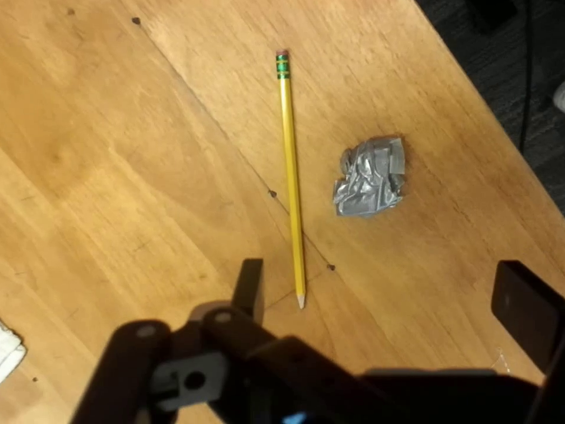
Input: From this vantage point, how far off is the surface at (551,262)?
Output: That's 10.9 in.
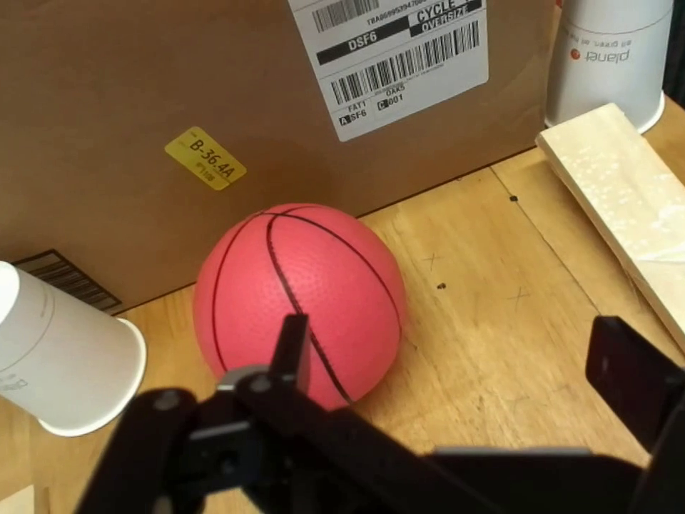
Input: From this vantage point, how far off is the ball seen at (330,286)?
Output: That's 9.7 in.
